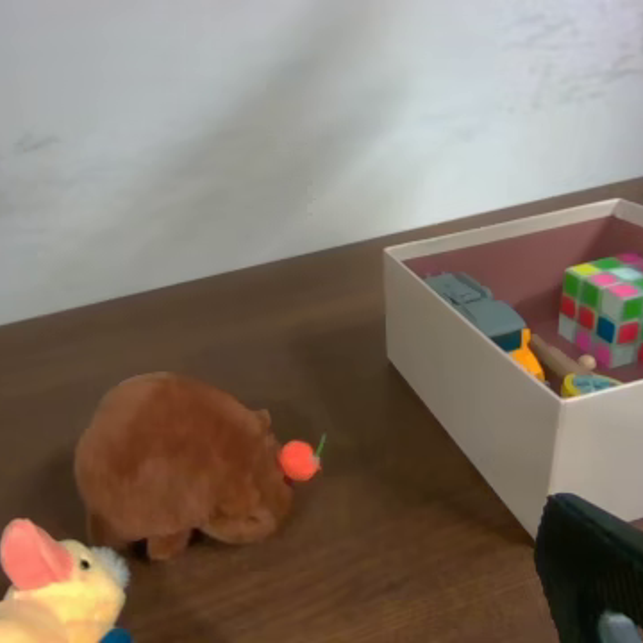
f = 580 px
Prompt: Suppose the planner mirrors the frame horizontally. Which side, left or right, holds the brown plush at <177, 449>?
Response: Right.

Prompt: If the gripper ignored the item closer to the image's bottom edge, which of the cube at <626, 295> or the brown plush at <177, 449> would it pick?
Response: The cube.

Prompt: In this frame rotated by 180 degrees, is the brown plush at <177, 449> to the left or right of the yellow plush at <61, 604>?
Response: Left.

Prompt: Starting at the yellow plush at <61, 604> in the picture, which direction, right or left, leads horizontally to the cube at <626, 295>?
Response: Right.

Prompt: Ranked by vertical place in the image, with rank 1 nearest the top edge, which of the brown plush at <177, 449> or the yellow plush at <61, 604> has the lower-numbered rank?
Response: The brown plush.

